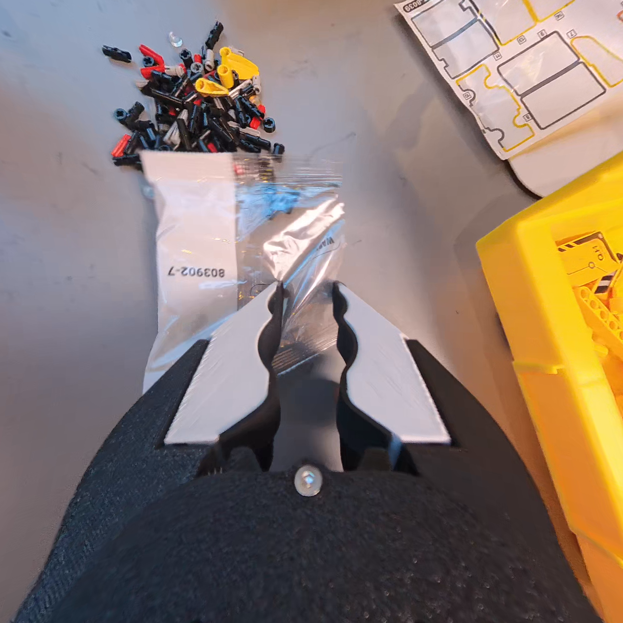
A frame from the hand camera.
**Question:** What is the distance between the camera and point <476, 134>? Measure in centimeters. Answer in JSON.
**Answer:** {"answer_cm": 17.0}

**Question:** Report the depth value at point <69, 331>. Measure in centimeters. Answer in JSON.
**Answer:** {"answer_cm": 14.9}

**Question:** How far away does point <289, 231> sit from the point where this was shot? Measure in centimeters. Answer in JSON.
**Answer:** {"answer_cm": 14.5}

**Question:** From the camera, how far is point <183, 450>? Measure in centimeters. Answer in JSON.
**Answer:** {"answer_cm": 6.1}

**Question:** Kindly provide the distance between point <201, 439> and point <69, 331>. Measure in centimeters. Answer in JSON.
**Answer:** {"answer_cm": 14.2}

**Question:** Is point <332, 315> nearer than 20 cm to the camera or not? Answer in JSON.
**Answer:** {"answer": true}

